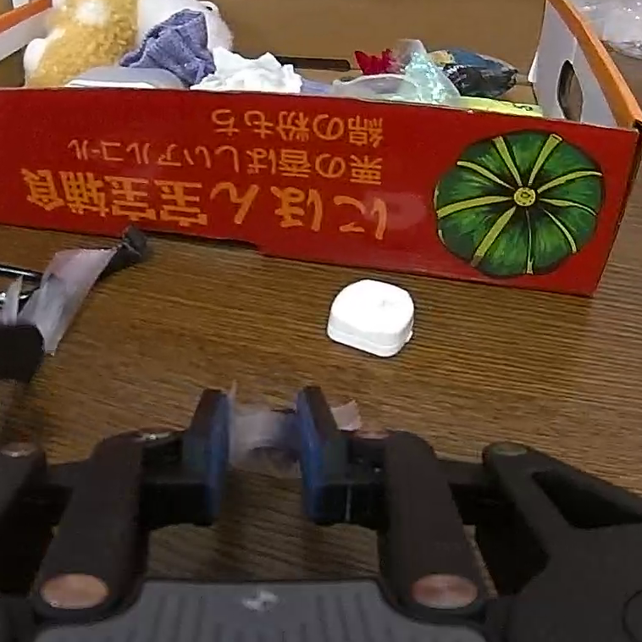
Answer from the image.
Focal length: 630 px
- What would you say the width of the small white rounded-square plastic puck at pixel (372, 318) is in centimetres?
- about 2.8 cm
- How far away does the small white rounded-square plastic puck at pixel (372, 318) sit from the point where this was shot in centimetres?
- about 20.4 cm
